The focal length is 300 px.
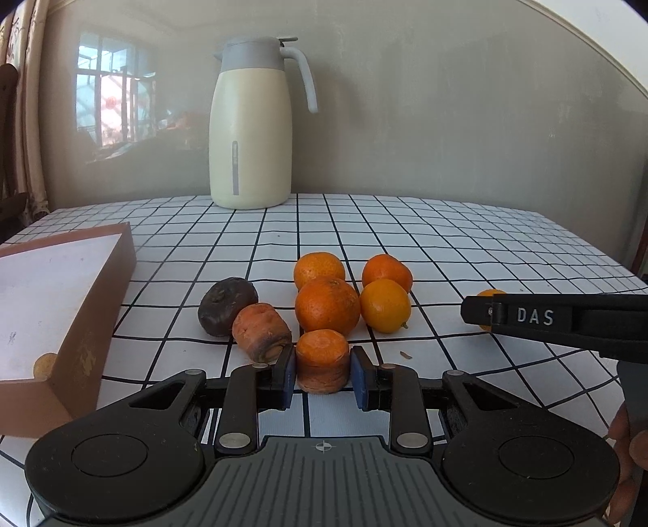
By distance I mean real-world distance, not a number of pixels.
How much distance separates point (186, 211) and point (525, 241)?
53.1cm

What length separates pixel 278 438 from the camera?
6.1 centimetres

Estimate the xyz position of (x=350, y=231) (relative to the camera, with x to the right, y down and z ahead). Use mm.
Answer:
(32, -60, 372)

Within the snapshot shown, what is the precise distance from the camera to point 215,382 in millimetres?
93

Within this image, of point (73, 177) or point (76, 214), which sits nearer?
point (76, 214)

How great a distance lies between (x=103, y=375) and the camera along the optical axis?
145 mm

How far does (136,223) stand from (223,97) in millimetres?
224

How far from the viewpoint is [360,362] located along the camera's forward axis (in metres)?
0.119

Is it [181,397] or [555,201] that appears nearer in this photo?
[181,397]

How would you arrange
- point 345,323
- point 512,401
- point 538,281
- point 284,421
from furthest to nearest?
point 538,281
point 345,323
point 284,421
point 512,401

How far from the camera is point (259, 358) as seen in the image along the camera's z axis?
16.2 centimetres

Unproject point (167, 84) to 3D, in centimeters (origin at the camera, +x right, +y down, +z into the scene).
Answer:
(-30.0, -37.1, 43.1)

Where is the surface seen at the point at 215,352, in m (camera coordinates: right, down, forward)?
(-0.068, 0.045, 0.178)

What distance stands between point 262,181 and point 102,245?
0.245 meters

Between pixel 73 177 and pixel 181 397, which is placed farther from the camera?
pixel 73 177

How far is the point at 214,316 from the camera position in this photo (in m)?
0.176

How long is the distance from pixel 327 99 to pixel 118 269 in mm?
455

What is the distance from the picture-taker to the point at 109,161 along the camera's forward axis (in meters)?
0.482

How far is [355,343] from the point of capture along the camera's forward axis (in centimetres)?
19.4

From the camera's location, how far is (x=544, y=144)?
1.733 ft

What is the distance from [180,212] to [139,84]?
1.037 ft

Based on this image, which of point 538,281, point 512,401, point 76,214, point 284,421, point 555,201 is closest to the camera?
point 512,401

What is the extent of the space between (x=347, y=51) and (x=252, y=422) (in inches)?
23.08
